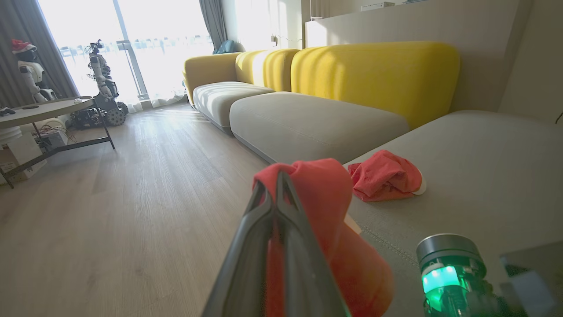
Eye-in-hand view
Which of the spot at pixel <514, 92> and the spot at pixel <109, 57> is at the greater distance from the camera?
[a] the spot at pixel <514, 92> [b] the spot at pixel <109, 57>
[b] the spot at pixel <109, 57>
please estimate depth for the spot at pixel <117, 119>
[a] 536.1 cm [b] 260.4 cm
[b] 260.4 cm
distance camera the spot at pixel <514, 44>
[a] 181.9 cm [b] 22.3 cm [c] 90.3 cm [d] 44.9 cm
[c] 90.3 cm
